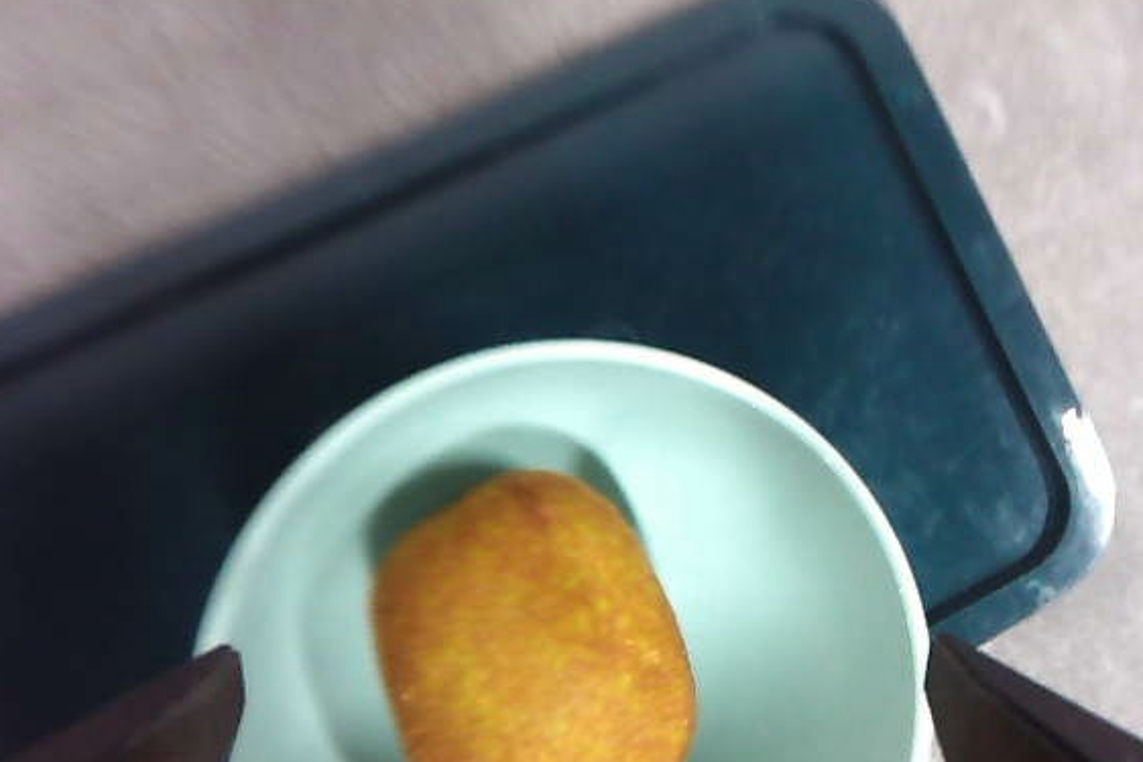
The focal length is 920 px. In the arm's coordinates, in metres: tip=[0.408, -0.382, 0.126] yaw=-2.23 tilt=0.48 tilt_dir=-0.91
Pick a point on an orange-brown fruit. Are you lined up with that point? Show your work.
Orange-brown fruit: at (539, 681)
Going straight down, the gripper lands at: (564, 634)
Error right in the picture ≈ -0.005 m
Error up in the picture ≈ -0.009 m
Picture right, in the arm's axes = (cos(yaw), sin(yaw)) = (cos(-2.23), sin(-2.23)) = (-0.612, -0.790)
Picture up, in the arm's axes = (-sin(yaw), cos(yaw)) = (0.790, -0.612)
Move = error right × picture right + error up × picture up = -0.005 × (-0.612, -0.790) + (-0.009) × (0.790, -0.612) = (-0.004, 0.009) m
Target = tip + move = (0.408, -0.382) + (-0.004, 0.009) = (0.404, -0.373) m
Length of the move = √((-0.004)² + 0.009²) = 0.010 m
Lined up (within 0.02 m)? 0.010 < 0.02, so yes
